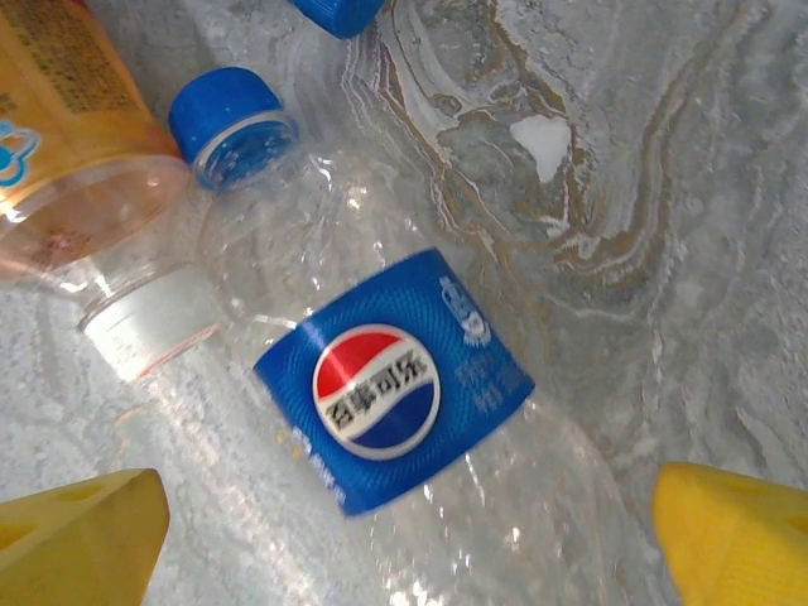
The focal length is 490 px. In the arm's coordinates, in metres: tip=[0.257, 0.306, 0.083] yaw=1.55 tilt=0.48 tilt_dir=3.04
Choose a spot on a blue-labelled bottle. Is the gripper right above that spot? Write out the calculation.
Blue-labelled bottle: pixel (393, 379)
Where the gripper would land: (409, 480)
Gap right in the picture ≈ -0.002 m
Gap up in the picture ≈ 0.020 m
Picture right, in the arm's axes = (cos(yaw), sin(yaw)) = (cos(1.55), sin(1.55)) = (0.021, 1.000)
Picture up, in the arm's axes = (-sin(yaw), cos(yaw)) = (-1.000, 0.021)
Move = gap right · picture right + gap up · picture up = -0.002 · (0.021, 1.000) + 0.020 · (-1.000, 0.021) = (-0.020, -0.002) m
New position = tip + move = (0.257, 0.306) + (-0.020, -0.002) = (0.237, 0.304) m
Distance to move = √((-0.020)² + (-0.002)²) = 0.02010 m
Lined up (within 0.02 m)? 0.02010 ≥ 0.02, so no
